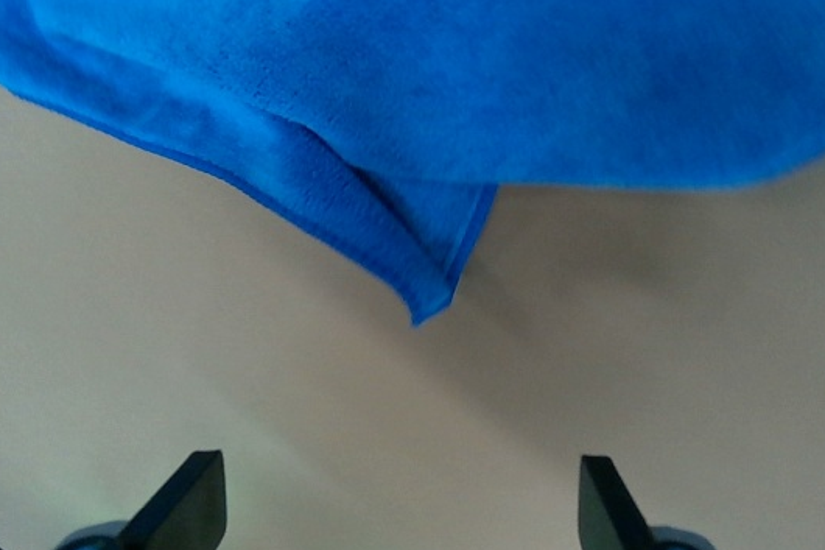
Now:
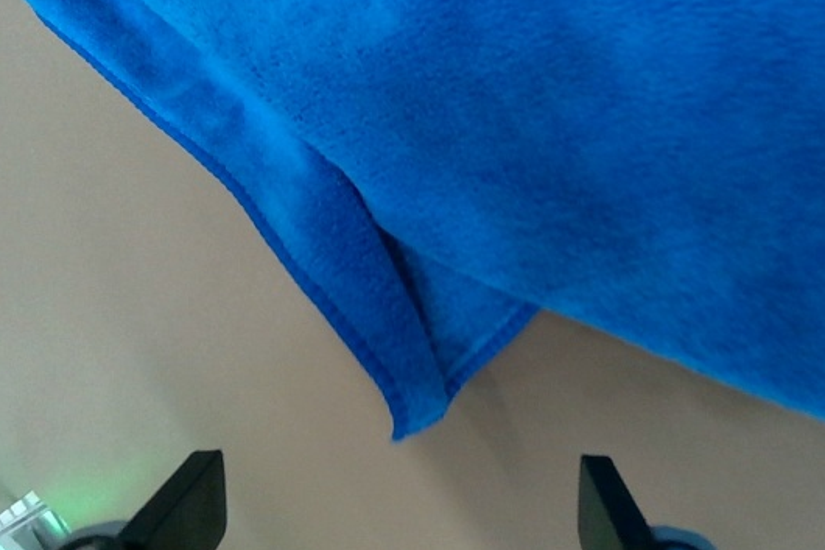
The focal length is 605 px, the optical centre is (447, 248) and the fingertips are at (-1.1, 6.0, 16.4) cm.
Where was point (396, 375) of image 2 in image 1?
[399, 271]
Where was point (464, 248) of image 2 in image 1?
[420, 156]
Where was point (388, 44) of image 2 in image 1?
[308, 10]
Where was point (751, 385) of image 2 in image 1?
[665, 181]
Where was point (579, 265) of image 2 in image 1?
[511, 136]
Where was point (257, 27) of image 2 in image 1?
[201, 33]
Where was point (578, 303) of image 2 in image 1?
[520, 167]
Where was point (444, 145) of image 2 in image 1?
[378, 77]
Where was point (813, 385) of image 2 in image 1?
[707, 163]
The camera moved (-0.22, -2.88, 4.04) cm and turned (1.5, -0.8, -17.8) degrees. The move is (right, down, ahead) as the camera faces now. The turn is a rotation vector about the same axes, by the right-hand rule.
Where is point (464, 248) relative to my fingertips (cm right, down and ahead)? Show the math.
In image 1: (420, 156)
Lens distortion: small
Without the rotation = (420, 156) rotated by (-1.5, 0.8, 17.8) degrees = (455, 169)
Parallax in y = 169 - 248 = -79 px
Pixels from centre = 169 - 248 = -79 px
Depth = (focal length * move down - pixels from centre * move ahead) / parallax = (605 * (-2.88) - (-79) * 4.04) / (-79) = (-1742.4 - (-319.16)) / (-79) = -1423.24 / (-79) = 18.0 cm
Right of the camera = (x - centre x) * depth / focal length = (464 - 447) * 18.0 / 605 = 0.5 cm
Down from the camera = (y - centre y) * depth / focal length = (248 - 248) * 18.0 / 605 = 0.0 cm
Offset = (right, down, depth) - fingertips = (0.5, 0.0, 18.0) - (-1.1, 6.0, 16.4) = (1.6, -6.0, 1.6) cm
Between the fingers? no
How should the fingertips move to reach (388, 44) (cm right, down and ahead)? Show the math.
In image 1: (308, 10)
Lens distortion: small
Without the rotation = (308, 10) rotated by (-1.5, 0.8, 17.8) degrees = (394, -1)
Parallax in y = -1 - 44 = -45 px
Pixels from centre = -1 - 248 = -249 px
Depth = (focal length * move down - pixels from centre * move ahead) / parallax = (605 * (-2.88) - (-249) * 4.04) / (-45) = (-1742.4 - (-1005.96)) / (-45) = -736.44 / (-45) = 16.4 cm
Right of the camera = (x - centre x) * depth / focal length = (388 - 447) * 16.4 / 605 = -1.6 cm
Down from the camera = (y - centre y) * depth / focal length = (44 - 248) * 16.4 / 605 = -5.5 cm
Offset = (right, down, depth) - fingertips = (-1.6, -5.5, 16.4) - (-1.1, 6.0, 16.4) = (-0.5, -11.5, 0.0) cm
Between the fingers? no
